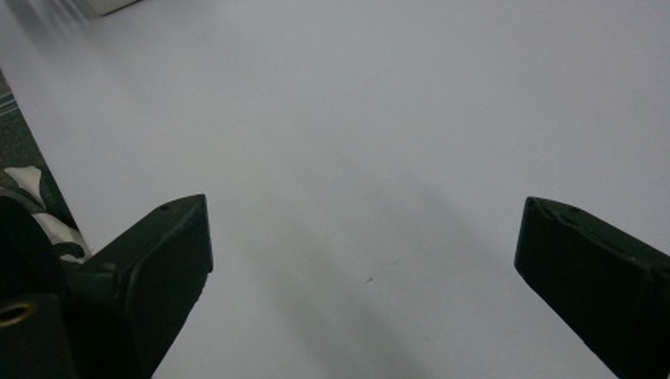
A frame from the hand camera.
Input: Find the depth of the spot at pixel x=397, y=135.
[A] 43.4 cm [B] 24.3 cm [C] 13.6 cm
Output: [B]
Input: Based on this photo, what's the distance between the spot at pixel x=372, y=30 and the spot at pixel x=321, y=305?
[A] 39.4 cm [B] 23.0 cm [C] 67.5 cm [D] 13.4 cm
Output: [B]
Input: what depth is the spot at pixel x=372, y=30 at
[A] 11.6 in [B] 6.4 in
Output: [A]
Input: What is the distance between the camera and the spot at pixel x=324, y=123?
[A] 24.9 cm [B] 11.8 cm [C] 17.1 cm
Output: [A]
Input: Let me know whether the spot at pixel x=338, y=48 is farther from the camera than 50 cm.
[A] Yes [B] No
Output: [B]
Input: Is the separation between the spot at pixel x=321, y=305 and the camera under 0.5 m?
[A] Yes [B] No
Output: [A]
